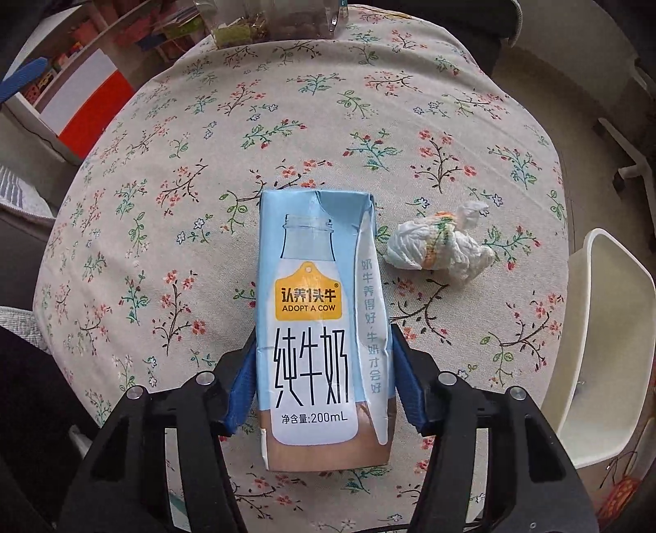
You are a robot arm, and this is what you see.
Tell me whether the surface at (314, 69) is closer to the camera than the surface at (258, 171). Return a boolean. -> false
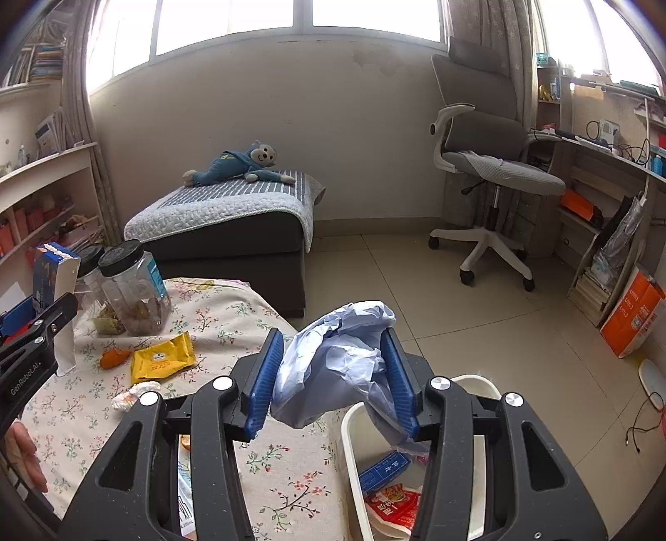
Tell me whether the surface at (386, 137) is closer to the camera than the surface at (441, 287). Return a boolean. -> false
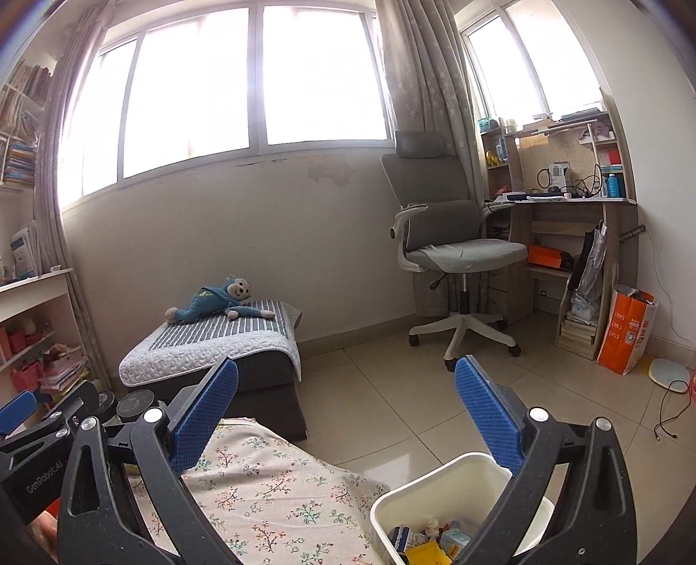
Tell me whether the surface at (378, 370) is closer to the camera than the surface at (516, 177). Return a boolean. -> true
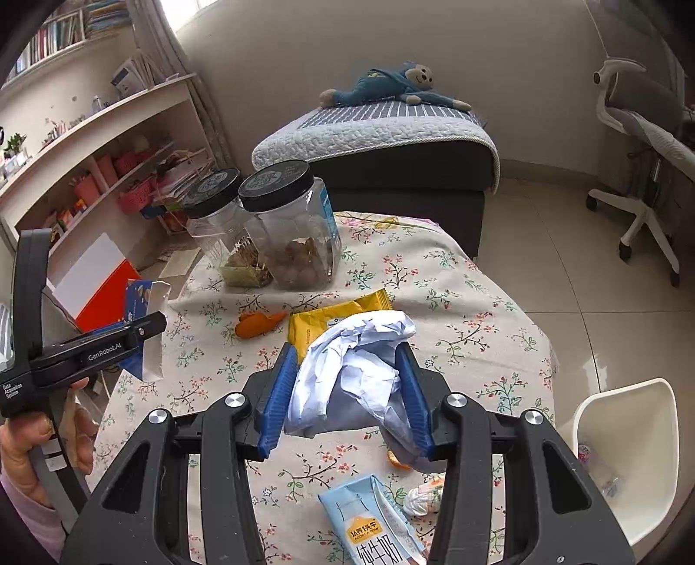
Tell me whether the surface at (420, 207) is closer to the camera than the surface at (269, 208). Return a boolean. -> false
